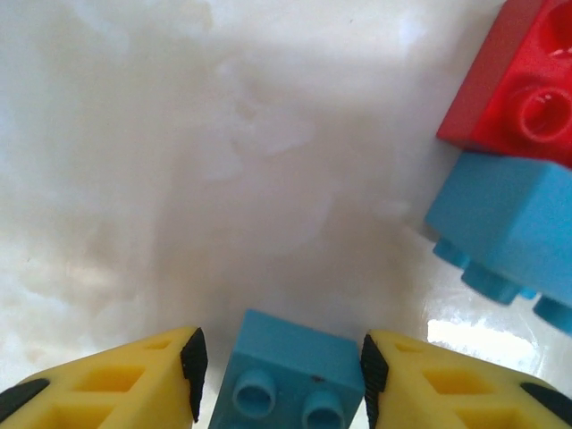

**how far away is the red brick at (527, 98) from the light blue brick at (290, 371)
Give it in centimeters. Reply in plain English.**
Looks like 7.1 cm.

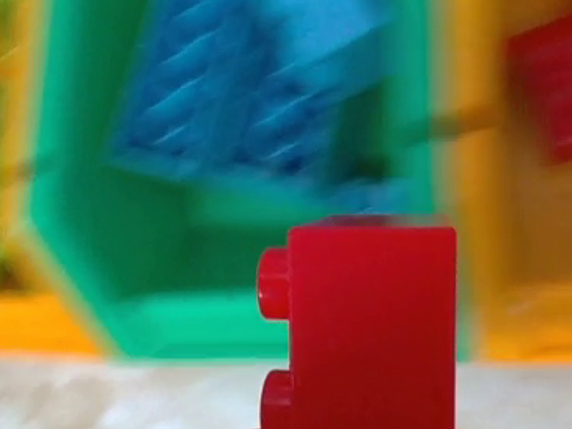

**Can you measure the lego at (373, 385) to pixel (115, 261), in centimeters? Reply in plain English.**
Looks like 16.0 cm.

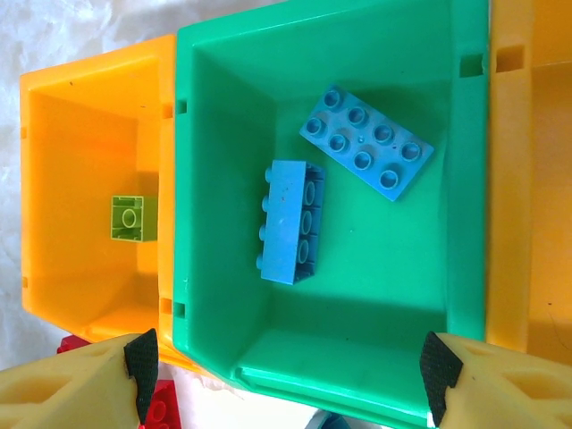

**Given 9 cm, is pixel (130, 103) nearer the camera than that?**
Nope.

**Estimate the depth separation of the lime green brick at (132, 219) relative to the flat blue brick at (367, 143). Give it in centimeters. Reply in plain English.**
Around 7.2 cm deeper.

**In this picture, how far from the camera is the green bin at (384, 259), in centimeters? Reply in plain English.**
It's about 19.0 cm away.

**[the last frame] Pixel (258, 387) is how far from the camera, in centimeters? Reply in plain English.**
18.3 cm.

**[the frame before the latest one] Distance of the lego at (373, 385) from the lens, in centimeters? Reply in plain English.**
I'd estimate 6.1 cm.

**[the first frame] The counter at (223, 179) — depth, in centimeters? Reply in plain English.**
Depth: 9.0 cm.

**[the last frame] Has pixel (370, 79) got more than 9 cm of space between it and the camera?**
Yep.

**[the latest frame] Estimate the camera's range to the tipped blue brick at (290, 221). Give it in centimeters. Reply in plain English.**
Its depth is about 17.9 cm.

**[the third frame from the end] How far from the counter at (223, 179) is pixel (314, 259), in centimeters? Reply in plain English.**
It comes to 3.1 cm.

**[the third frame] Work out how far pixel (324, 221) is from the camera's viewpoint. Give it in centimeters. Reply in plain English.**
Roughly 20.5 cm from the viewpoint.

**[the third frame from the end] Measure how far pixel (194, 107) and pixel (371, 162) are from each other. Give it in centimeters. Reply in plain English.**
approx 4.5 cm

